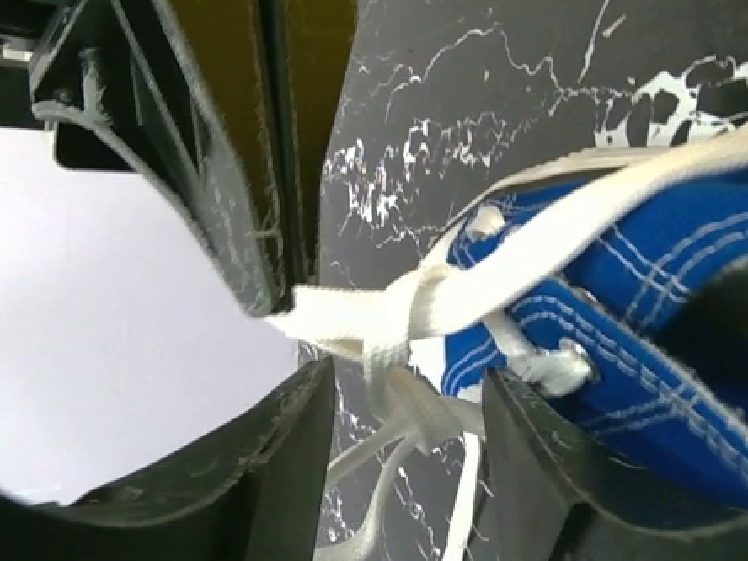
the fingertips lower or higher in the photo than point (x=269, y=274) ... lower
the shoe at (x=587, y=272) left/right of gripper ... right
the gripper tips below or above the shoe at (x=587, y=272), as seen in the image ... below
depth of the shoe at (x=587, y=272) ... 0.109 m
